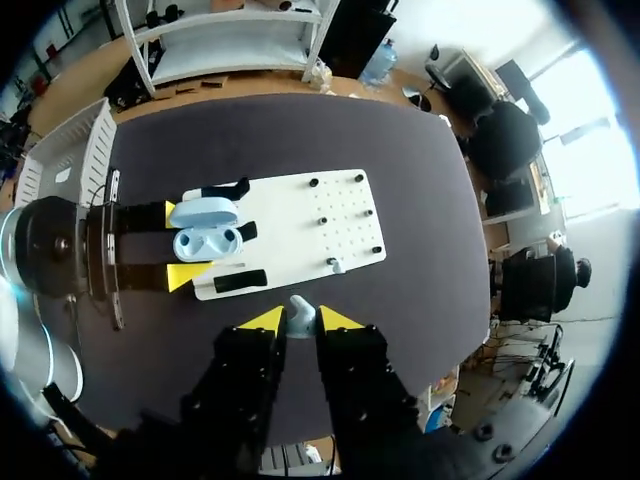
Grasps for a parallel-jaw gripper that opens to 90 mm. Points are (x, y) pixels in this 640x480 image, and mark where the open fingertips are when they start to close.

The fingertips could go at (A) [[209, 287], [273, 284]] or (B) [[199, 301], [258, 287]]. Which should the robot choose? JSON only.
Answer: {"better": "A", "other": "finger_hits_object"}

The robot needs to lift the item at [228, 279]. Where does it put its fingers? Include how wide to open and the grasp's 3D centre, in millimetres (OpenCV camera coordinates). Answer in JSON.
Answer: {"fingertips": [[237, 264], [244, 295]], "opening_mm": 42, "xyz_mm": [-89, 62, 266]}

